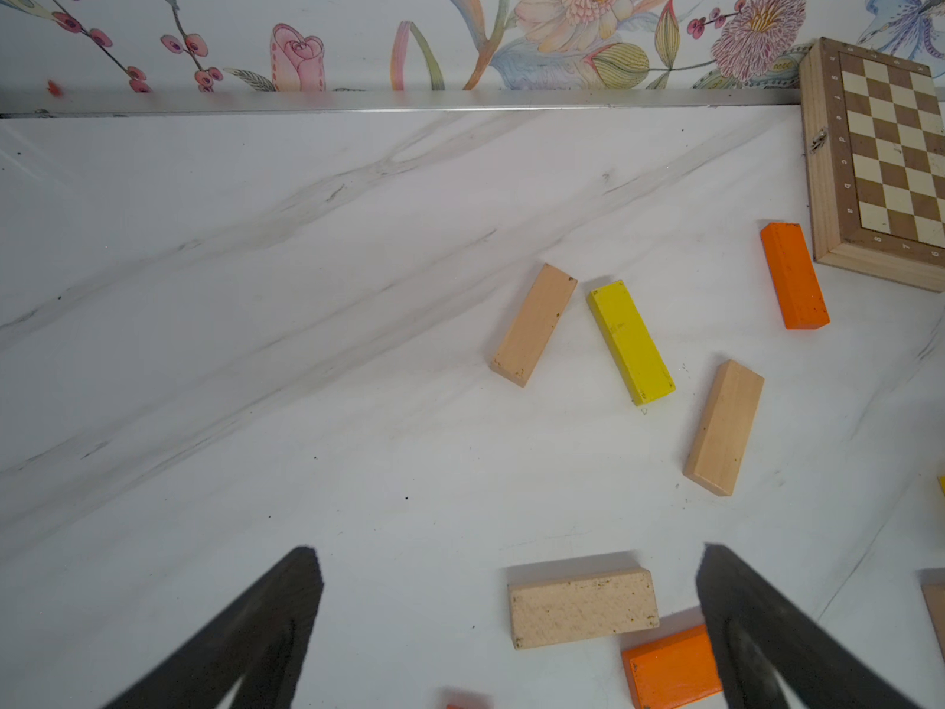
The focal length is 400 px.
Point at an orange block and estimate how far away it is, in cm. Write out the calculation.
Pixel: (782, 237)
Edge pixels: (779, 222), (809, 328)
Apparent span = √((809 - 779)² + (328 - 222)²) = 110 px
Actual span ≈ 9.0 cm
Distance from the camera = focal length × actual span / apparent span = 400 × 9.0 / 110 = 32.7 cm
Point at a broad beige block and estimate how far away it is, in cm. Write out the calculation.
Pixel: (601, 604)
Edge pixels: (511, 618), (655, 598)
Apparent span = √((655 - 511)² + (618 - 598)²) = 145 px
Actual span ≈ 8.8 cm
Distance from the camera = focal length × actual span / apparent span = 400 × 8.8 / 145 = 24.3 cm
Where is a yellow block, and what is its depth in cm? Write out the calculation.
Pixel: (636, 355)
Edge pixels: (605, 286), (656, 398)
Apparent span = √((656 - 605)² + (398 - 286)²) = 123 px
Actual span ≈ 8.7 cm
Distance from the camera = focal length × actual span / apparent span = 400 × 8.7 / 123 = 28.3 cm
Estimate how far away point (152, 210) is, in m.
0.30
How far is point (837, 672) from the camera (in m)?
0.06
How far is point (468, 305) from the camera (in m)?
0.31
